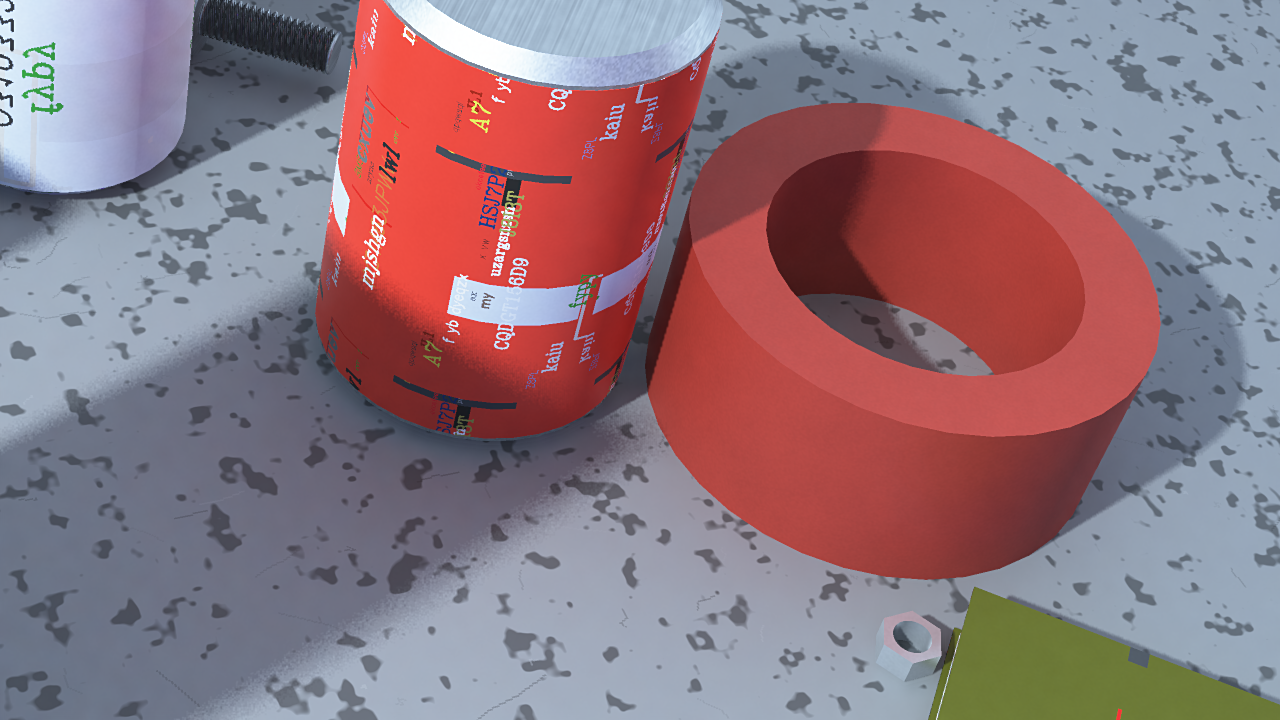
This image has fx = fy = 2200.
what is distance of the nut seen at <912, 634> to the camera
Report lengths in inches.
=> around 19.0 in
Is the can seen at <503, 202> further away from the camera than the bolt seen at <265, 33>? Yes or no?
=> no
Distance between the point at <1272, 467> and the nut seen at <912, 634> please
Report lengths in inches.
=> around 4.9 in
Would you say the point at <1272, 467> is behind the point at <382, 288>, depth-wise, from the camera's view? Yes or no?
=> yes
